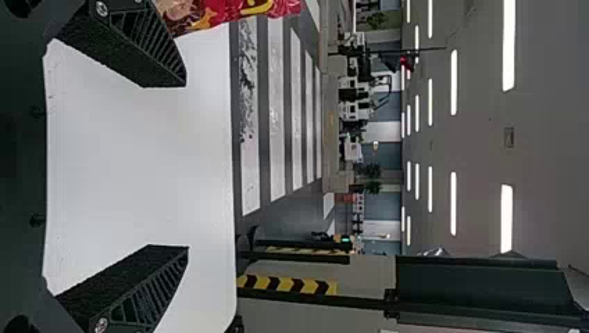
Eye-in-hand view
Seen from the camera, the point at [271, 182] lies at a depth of 3.3 metres.
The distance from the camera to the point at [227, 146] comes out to 0.6 metres.
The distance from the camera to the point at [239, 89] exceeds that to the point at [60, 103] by 2.2 metres.
